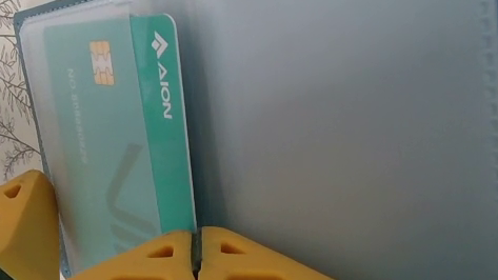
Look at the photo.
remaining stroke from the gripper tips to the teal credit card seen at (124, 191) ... 1.7 centimetres
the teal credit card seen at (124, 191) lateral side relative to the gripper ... Left
